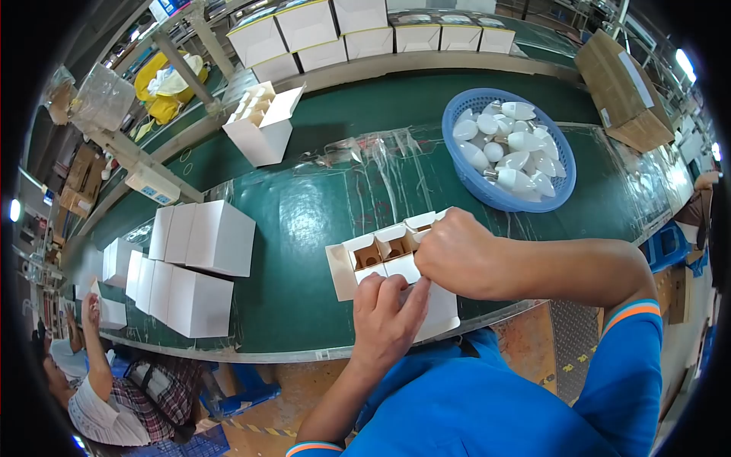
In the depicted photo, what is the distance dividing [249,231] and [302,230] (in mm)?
112

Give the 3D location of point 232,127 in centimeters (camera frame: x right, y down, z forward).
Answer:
(-27.6, -20.9, 36.7)

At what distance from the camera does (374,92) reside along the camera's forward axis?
0.61 meters

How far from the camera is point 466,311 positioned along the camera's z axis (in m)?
0.36

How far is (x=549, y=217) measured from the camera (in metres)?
0.40

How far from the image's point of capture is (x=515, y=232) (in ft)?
1.29

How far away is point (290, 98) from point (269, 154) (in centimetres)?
13.1

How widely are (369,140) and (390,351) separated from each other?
0.41m

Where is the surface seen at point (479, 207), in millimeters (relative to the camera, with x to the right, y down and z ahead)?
(209, -51, 416)

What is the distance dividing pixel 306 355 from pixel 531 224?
50.0cm

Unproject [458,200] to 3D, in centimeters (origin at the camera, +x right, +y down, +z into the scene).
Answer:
(16.8, -6.3, 42.4)

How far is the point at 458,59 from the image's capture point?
1.722 ft

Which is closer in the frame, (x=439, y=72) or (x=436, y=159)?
(x=436, y=159)

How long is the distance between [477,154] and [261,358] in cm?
53.8

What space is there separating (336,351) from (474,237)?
0.989ft

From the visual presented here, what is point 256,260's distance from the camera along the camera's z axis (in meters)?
0.42

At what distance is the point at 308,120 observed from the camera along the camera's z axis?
595 millimetres

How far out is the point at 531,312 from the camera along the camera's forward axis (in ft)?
3.26

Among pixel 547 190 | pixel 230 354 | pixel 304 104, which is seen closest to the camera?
pixel 547 190

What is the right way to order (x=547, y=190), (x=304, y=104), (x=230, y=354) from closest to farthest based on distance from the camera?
(x=547, y=190) < (x=230, y=354) < (x=304, y=104)

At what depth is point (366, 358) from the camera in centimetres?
25.2

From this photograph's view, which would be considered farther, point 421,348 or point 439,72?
point 439,72
